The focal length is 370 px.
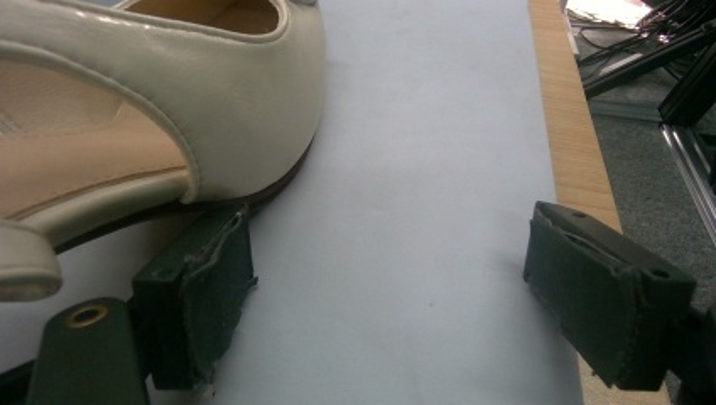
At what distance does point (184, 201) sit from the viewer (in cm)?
7.9

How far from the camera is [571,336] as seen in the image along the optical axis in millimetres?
77

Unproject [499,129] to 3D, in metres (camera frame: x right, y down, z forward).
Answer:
(0.056, -0.029, 0.144)

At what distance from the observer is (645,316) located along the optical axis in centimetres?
6.2

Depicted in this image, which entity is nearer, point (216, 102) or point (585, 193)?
point (216, 102)

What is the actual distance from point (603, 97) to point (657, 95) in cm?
17.3

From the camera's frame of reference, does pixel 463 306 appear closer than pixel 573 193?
Yes

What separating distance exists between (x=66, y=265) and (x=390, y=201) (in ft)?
0.328

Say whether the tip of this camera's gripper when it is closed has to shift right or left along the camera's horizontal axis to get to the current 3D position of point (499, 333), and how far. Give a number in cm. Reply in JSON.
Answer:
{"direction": "right", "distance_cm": 2.9}

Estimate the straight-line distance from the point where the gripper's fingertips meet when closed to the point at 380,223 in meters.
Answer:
0.004

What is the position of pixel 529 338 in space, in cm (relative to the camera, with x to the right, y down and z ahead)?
(4.6, 3.6, 9.7)

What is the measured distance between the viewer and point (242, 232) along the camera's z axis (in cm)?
8.4

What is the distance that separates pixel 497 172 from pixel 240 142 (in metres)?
0.087

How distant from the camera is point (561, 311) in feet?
0.261

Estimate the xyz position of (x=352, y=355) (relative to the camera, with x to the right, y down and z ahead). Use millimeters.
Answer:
(-1, 39, 93)

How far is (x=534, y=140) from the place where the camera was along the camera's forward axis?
14.0 cm

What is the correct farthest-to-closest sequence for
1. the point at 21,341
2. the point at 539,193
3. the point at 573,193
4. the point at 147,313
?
the point at 573,193 → the point at 539,193 → the point at 21,341 → the point at 147,313

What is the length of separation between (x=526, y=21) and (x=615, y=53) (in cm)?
140.4

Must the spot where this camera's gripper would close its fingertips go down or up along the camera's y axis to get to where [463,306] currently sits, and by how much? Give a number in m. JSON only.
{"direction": "down", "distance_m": 0.022}

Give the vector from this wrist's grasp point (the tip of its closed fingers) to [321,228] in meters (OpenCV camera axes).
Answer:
(-0.020, 0.002, 0.003)

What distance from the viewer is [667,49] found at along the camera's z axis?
1019mm

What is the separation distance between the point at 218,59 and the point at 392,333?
7.8cm

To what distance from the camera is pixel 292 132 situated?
10.2cm

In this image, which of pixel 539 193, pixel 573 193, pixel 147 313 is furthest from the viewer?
pixel 573 193

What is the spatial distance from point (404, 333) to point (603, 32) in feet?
5.638

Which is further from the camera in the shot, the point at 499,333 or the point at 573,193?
the point at 573,193

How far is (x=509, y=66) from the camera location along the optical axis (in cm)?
17.1
